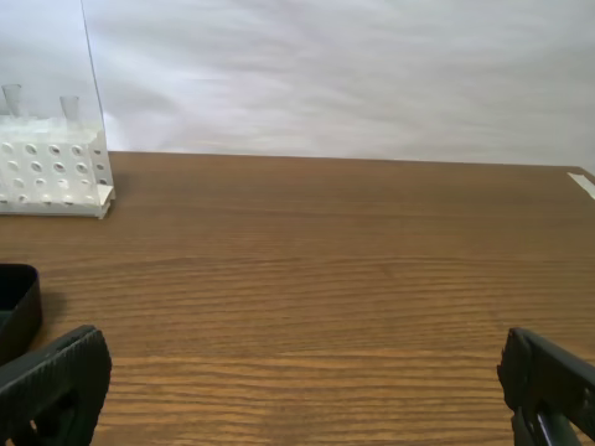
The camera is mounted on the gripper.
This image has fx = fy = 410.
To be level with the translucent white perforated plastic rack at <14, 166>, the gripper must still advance 29 centimeters.
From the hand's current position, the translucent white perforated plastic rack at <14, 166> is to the left.
